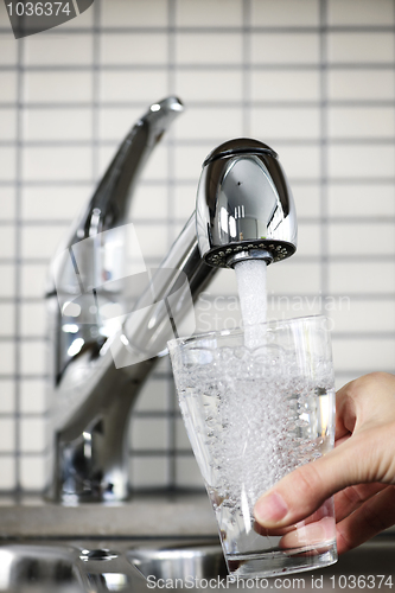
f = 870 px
I need to know which is nearer the camera, the clear glass tumbler or point (65, 441).
Options: point (65, 441) | the clear glass tumbler
Answer: the clear glass tumbler
In this image, is point (249, 465) over 70cm away from the camera?
Options: Yes | No
Answer: No
Report the point-to-point distance between the clear glass tumbler located at (259, 434) and point (65, 441).
Options: 41.8cm | 125.8cm | 72.6cm | 24.1cm
Answer: 24.1cm
How much distance lies between point (249, 465) and point (256, 370), point to point?
Options: 16.7cm | 4.6cm | 8.8cm
Answer: 4.6cm
What distance is point (212, 214) from the camera at?
Options: 92.6cm | 198.9cm | 43.1cm | 20.0cm
Answer: 43.1cm
What's the camera depth reading for point (256, 370)?
Options: 375.8cm | 41.6cm | 86.6cm | 180.4cm
Answer: 41.6cm
